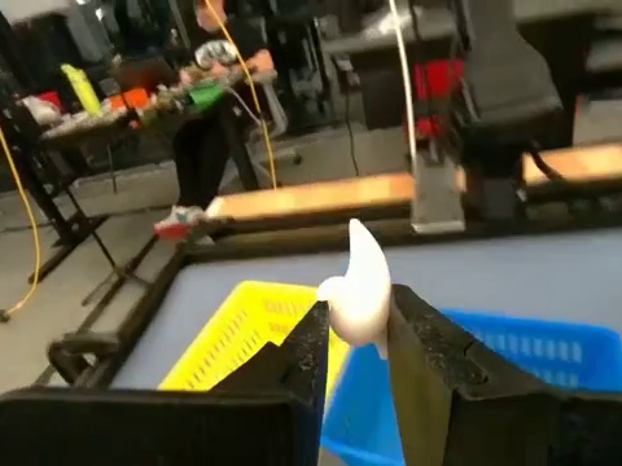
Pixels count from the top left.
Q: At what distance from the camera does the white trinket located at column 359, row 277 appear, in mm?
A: It's about 107 mm away.
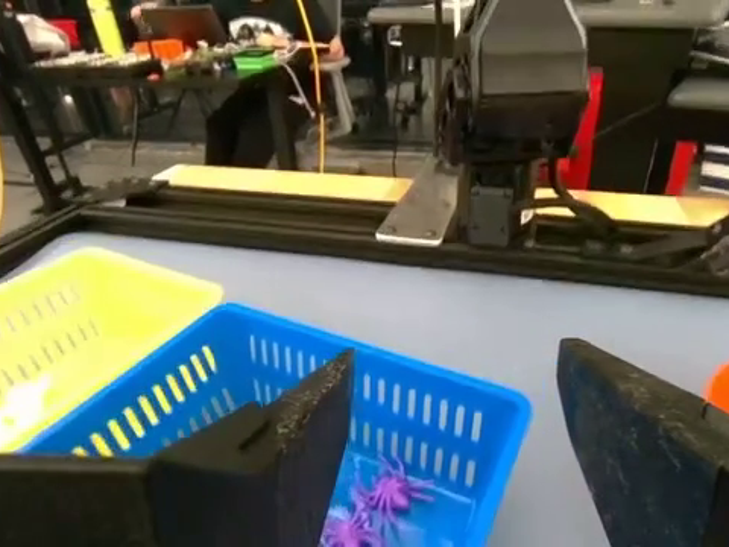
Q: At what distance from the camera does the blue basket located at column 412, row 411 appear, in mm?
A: It's about 204 mm away.
